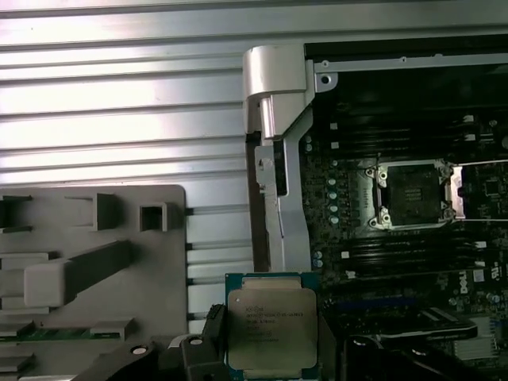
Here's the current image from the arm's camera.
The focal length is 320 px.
How wide is the socket at [413, 194], for grasping purposes in centimeters?

8.2

What's the range from the camera to the socket at [413, 194] in centimeters?

34.4

